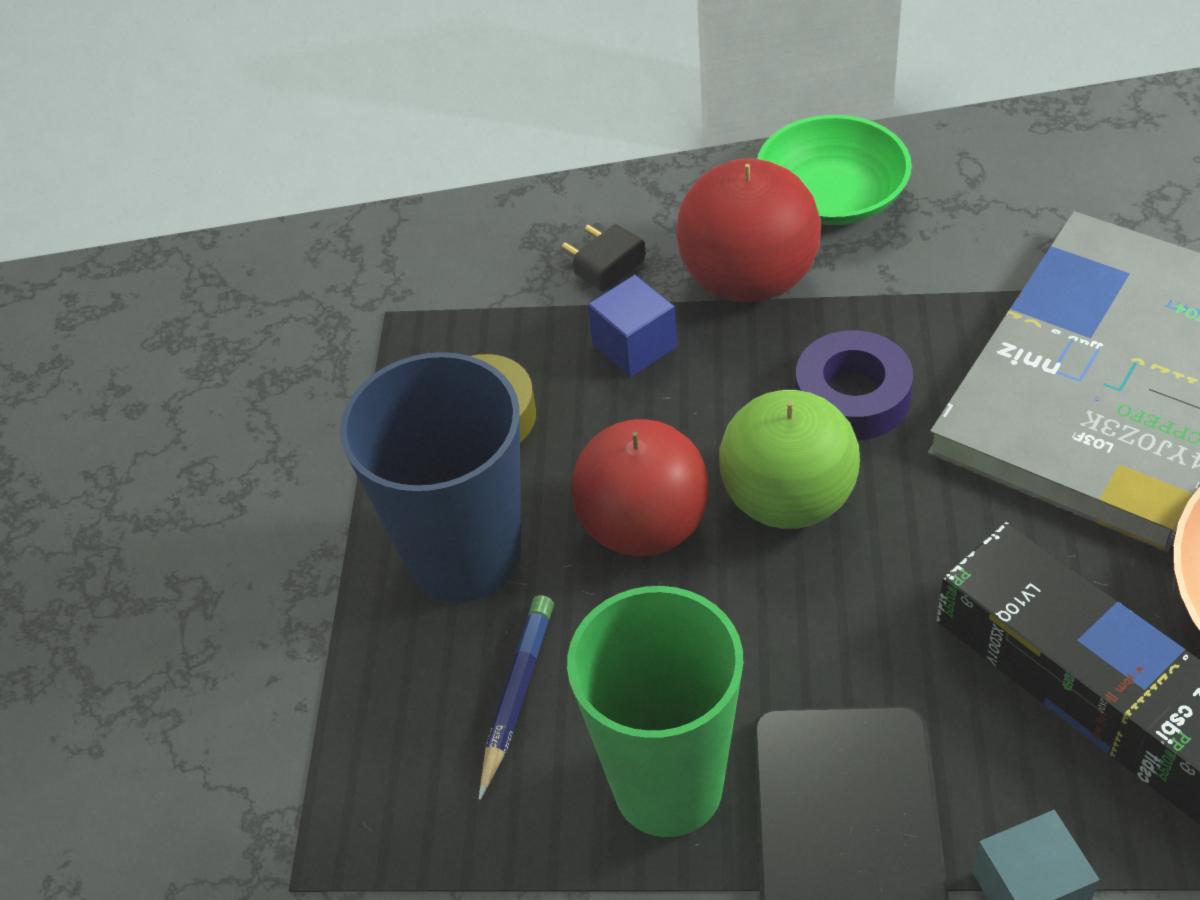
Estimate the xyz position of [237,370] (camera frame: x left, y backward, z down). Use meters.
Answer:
(0.203, -0.879, -0.044)

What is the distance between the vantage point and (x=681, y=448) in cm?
74.4

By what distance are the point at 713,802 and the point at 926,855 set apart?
91 mm

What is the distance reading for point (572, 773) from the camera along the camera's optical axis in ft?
2.307

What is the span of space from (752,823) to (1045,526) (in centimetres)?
21.4

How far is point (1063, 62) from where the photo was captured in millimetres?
2417

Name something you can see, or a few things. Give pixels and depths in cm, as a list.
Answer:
- cup [659,685]: 67.7 cm
- pencil [515,688]: 72.2 cm

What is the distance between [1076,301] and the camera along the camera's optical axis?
2.735ft

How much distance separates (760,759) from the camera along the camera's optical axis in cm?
69.1

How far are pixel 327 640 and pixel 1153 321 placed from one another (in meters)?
0.454

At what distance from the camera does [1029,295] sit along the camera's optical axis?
2.753ft

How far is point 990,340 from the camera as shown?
0.821 m

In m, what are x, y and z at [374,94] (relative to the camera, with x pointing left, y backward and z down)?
(0.360, -2.507, -0.567)

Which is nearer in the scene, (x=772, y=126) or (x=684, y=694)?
(x=684, y=694)

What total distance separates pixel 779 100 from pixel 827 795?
175.0cm

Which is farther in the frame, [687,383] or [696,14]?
[696,14]

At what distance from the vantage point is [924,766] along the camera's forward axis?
0.682 meters

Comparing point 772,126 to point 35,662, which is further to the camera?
point 772,126
